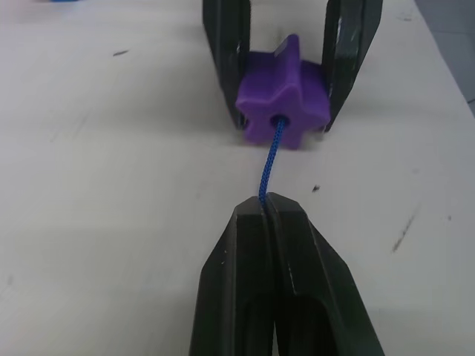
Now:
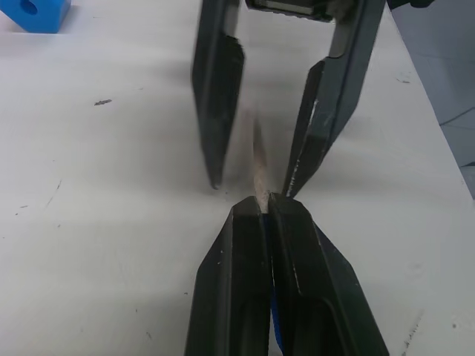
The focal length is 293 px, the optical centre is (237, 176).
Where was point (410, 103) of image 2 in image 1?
[412, 38]
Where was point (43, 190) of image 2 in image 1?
[71, 125]
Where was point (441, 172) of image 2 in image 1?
[442, 94]
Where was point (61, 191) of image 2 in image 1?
[87, 125]
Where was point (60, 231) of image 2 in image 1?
[87, 155]
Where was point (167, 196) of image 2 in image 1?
[179, 122]
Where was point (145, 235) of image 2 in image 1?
[161, 154]
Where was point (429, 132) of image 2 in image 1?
[431, 62]
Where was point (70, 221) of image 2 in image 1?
[95, 146]
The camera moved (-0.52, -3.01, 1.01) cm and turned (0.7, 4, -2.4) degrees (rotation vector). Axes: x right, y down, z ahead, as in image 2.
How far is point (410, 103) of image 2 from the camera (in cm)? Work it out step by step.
Match in image 1: (412, 38)
Lens distortion: small
Without the rotation = (412, 38) rotated by (-0.7, -4, 2.4) degrees = (390, 54)
Disparity in y = 54 - 103 = -49 px
Pixels from centre = 54 - 176 = -122 px
Depth = (focal length * move down - pixels from centre * move ahead) / disparity = (293 * (-3.01) - (-122) * 1.01) / (-49) = (-881.93 - (-123.22)) / (-49) = -758.71 / (-49) = 15.5 cm
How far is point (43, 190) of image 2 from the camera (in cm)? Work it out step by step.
Match in image 1: (71, 125)
Lens distortion: small
Without the rotation = (71, 125) rotated by (-0.7, -4, 2.4) degrees = (46, 119)
Disparity in y = 119 - 190 = -71 px
Pixels from centre = 119 - 176 = -57 px
Depth = (focal length * move down - pixels from centre * move ahead) / disparity = (293 * (-3.01) - (-57) * 1.01) / (-71) = (-881.93 - (-57.57)) / (-71) = -824.36 / (-71) = 11.6 cm
